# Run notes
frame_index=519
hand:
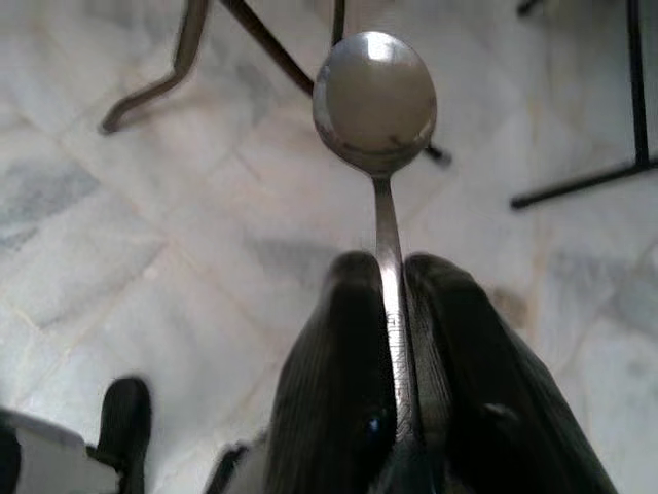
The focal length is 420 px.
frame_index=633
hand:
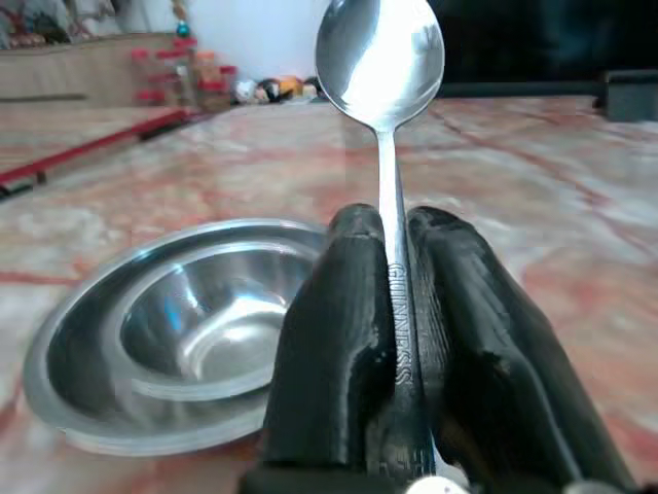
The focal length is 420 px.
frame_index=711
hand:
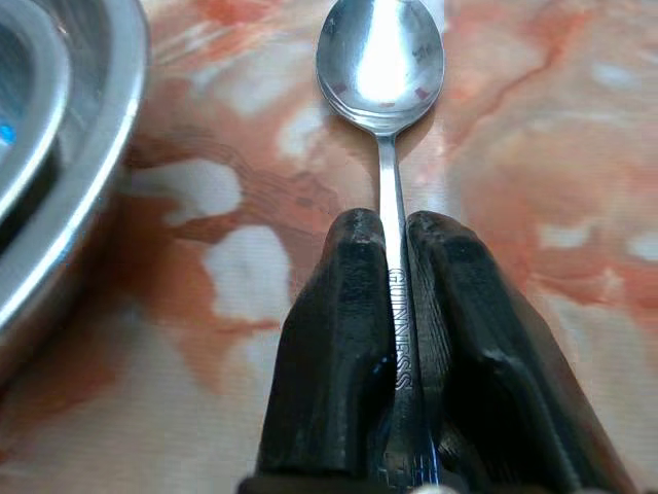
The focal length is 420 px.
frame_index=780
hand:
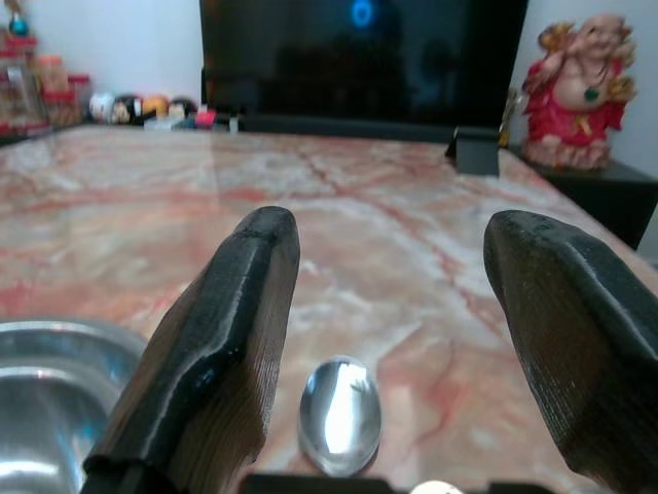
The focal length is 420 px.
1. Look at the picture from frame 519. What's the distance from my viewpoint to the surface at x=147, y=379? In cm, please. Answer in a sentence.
The surface at x=147, y=379 sits 62.7 cm from the camera.
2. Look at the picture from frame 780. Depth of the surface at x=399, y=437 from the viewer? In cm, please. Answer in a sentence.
The estimated depth of the surface at x=399, y=437 from the camera is 20.9 cm.
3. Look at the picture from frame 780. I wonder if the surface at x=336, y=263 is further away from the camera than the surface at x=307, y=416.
Yes.
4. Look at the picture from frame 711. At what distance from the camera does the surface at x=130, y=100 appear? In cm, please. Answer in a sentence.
The distance between the camera and the surface at x=130, y=100 comes out to 7.5 cm.
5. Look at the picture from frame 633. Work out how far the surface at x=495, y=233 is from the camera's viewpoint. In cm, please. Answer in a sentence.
Judging by eye, the surface at x=495, y=233 is 34.4 cm from the camera.
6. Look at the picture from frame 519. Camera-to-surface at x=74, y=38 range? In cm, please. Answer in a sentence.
The camera sees the surface at x=74, y=38 at a depth of 86.8 cm.
